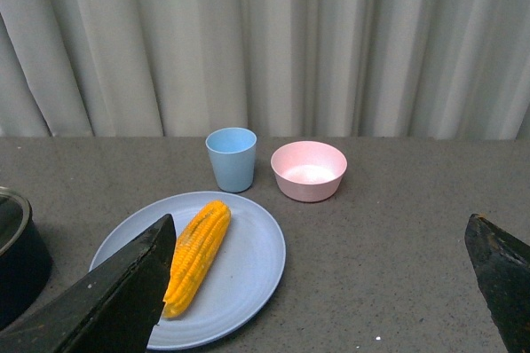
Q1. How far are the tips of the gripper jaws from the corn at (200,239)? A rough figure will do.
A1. 34cm.

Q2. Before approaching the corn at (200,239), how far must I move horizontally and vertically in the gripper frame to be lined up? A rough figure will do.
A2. Left by 11cm, down by 23cm.

